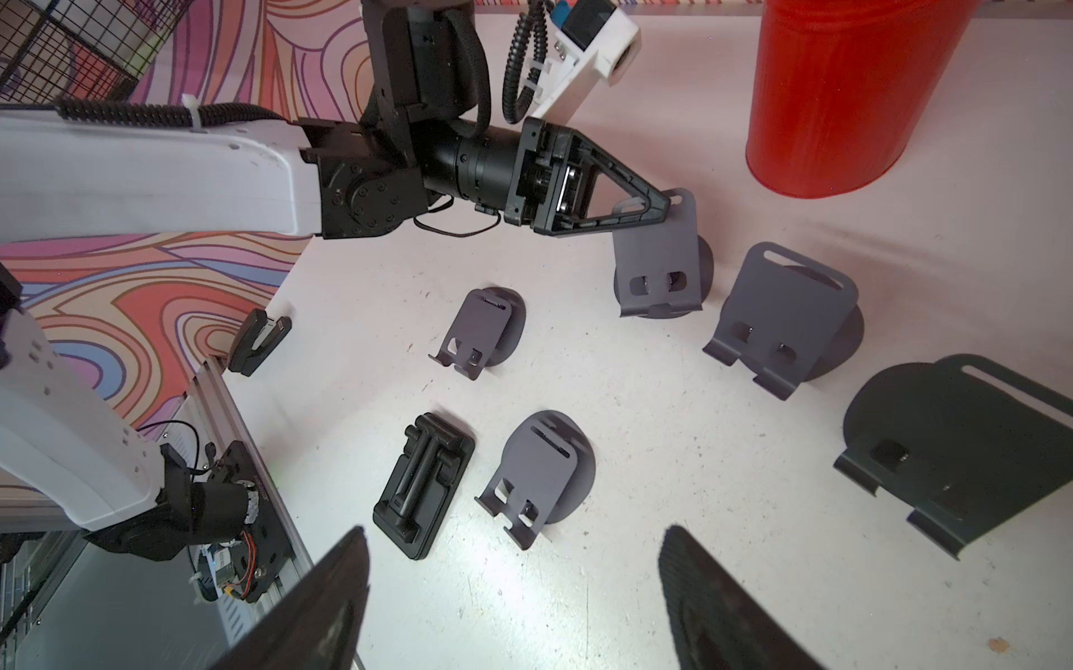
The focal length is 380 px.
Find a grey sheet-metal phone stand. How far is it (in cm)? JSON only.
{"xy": [791, 322], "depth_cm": 23.1}
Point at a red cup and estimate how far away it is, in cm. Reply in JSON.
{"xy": [851, 59], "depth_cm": 21.3}
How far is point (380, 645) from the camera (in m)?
0.344
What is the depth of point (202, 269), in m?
0.595
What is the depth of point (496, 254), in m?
0.438
